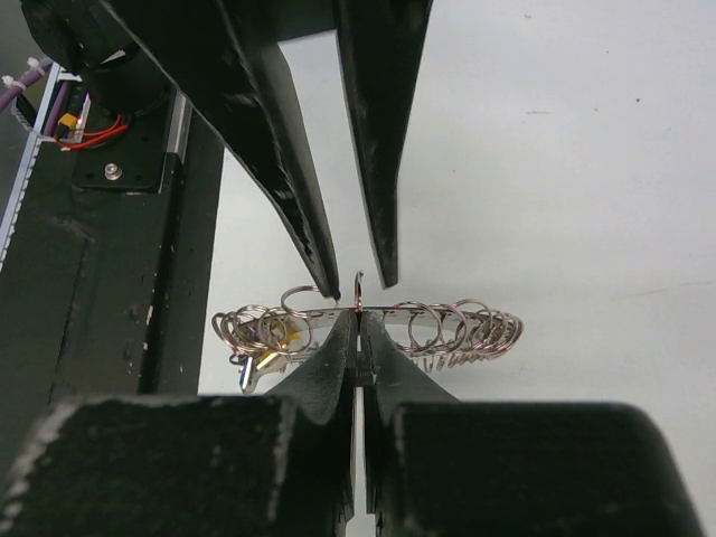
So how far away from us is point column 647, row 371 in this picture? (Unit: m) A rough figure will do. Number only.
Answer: 0.37
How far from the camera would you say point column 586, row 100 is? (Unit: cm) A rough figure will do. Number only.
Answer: 46
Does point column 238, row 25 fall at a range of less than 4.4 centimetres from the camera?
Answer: no
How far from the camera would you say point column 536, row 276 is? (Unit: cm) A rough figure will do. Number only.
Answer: 39
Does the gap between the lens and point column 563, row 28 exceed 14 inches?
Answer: yes
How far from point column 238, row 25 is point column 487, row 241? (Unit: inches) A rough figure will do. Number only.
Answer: 13
